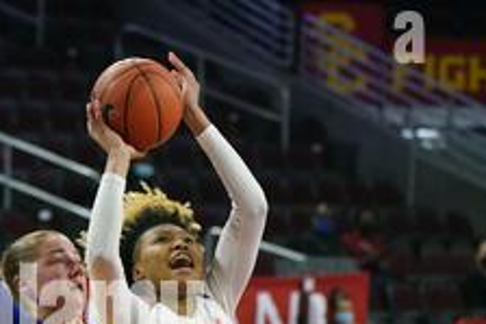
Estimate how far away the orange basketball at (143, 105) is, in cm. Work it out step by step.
Edges: (138, 57), (139, 152)
Actual size ~ 30.5 cm
Size in pixels = sqrt((139 - 138)**2 + (152 - 57)**2) = 95 px
Focal length ~ 2170 px
Depth = focal length * actual size / size in pixels = 2170 * 30.5 / 95 = 696.7 cm
